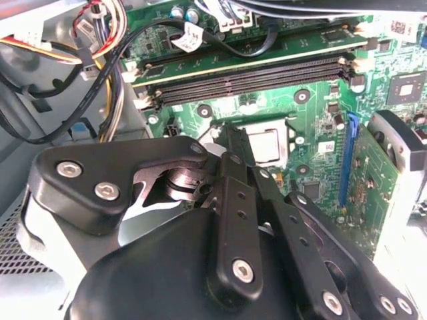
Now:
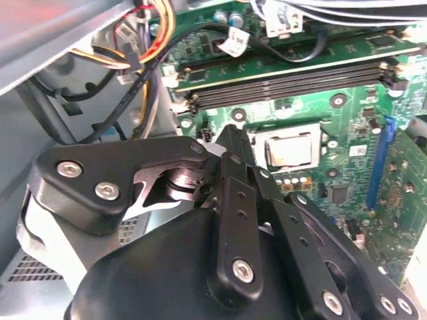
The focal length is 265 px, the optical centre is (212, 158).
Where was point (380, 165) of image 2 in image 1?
[348, 161]
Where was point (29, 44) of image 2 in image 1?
out of view
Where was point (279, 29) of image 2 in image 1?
[230, 24]
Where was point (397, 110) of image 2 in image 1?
[362, 106]
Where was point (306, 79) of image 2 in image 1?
[266, 74]
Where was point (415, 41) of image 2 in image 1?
[368, 36]
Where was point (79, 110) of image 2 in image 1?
[48, 106]
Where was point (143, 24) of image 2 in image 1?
[99, 19]
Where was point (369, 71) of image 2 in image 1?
[328, 66]
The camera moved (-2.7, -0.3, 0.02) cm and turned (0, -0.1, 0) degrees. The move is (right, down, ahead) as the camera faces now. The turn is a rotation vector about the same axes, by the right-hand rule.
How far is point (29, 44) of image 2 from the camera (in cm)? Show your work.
In image 1: out of view, so can't triangulate
Depth ≈ 7.8 cm
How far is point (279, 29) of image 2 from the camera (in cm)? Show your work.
In image 1: (230, 24)
Lens distortion: small
Without the rotation = (230, 24) rotated by (0, 0.1, 0) degrees = (230, 24)
Shift in x = 230 − 279 = -49 px
Pixels from centre = 230 − 212 = 18 px
Depth = (focal length × move right − pixels from centre × move ahead) ÷ shift = (265 × (-2.7) − 18 × 0.02) ÷ (-49) = (-715.5 − 0.36) ÷ (-49) = -715.86 ÷ (-49) = 14.6 cm
